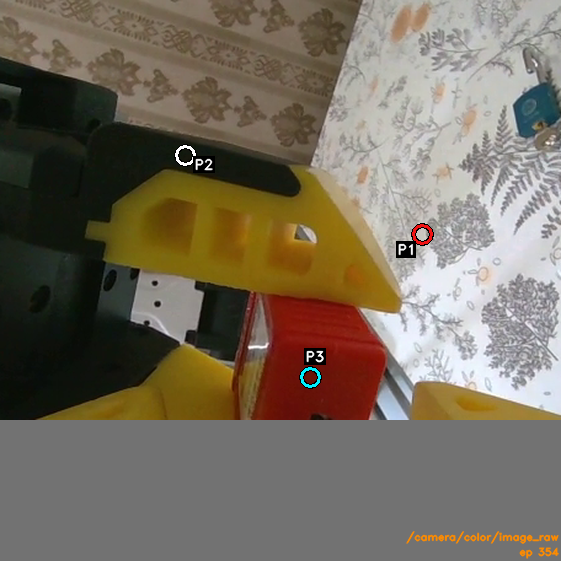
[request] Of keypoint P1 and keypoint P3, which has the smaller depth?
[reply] Keypoint P3.
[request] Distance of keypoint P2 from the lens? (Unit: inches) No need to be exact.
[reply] ~4 inches.
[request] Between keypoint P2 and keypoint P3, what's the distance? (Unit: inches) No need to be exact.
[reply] ~2 inches.
